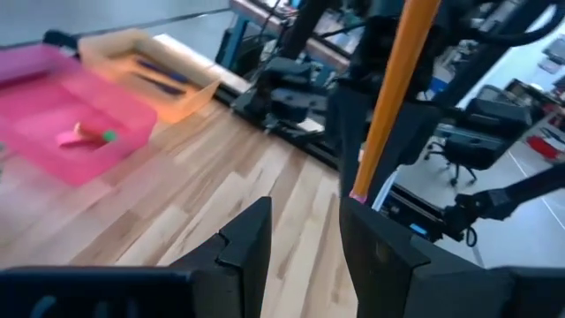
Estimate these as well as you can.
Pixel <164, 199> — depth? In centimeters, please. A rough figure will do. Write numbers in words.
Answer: Forty-eight centimetres.
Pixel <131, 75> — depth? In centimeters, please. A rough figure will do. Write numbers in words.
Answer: Fifty-seven centimetres.
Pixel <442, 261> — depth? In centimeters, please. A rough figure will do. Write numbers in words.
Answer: Six centimetres.
